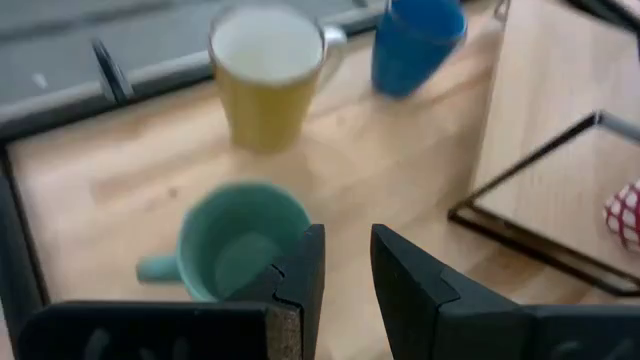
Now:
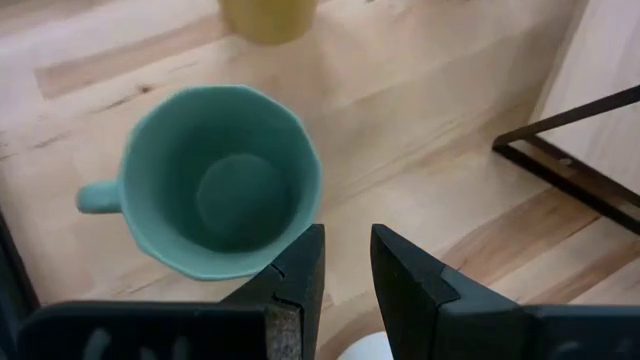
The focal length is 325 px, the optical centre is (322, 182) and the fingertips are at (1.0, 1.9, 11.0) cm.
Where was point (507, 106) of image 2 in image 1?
[451, 187]
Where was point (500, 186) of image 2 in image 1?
[460, 247]
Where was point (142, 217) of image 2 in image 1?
[191, 277]
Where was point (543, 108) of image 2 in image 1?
[475, 179]
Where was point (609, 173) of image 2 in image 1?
[537, 226]
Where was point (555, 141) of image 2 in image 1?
[490, 206]
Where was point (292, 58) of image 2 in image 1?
[285, 164]
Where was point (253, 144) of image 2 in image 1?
[263, 226]
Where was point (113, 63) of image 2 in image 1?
[151, 174]
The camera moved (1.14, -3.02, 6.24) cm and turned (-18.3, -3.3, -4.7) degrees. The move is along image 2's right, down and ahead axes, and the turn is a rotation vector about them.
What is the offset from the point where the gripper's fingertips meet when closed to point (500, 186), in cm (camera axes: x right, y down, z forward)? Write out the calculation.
In image 1: (460, 247)
Lens distortion: small
Without the rotation = (460, 247) rotated by (18.3, 3.3, 4.7) degrees = (478, 155)
Parallax in y = 155 - 186 = -31 px
Pixels from centre = 155 - 182 = -27 px
Depth = (focal length * move down - pixels from centre * move ahead) / parallax = (325 * (-3.02) - (-27) * 6.24) / (-31) = (-981.5 - (-168.48)) / (-31) = -813.02 / (-31) = 26.2 cm
Right of the camera: about 14.5 cm
Down from the camera: about 0.3 cm
From the fingertips = (right, down, depth) - fingertips = (14.5, 0.3, 26.2) - (1.0, 1.9, 11.0) = (13.5, -1.6, 15.2) cm
Between the fingers? no
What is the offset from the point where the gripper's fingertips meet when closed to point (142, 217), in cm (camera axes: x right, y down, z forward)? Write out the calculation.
In image 1: (191, 277)
Lens distortion: small
Without the rotation = (191, 277) rotated by (18.3, 3.3, 4.7) degrees = (214, 160)
Parallax in x = 214 - 142 = 72 px
Pixels from centre = 214 - 322 = -108 px
Depth = (focal length * move right - pixels from centre * move ahead) / parallax = (325 * 1.14 - (-108) * 6.24) / 72 = (370.5 - (-673.92)) / 72 = 1044.42 / 72 = 14.5 cm
Right of the camera = (x - centre x) * depth / focal length = (142 - 322) * 14.5 / 325 = -8.0 cm
Down from the camera = (y - centre y) * depth / focal length = (217 - 182) * 14.5 / 325 = 1.6 cm
From the fingertips = (right, down, depth) - fingertips = (-8.0, 1.6, 14.5) - (1.0, 1.9, 11.0) = (-9.0, -0.3, 3.5) cm
Between the fingers? no
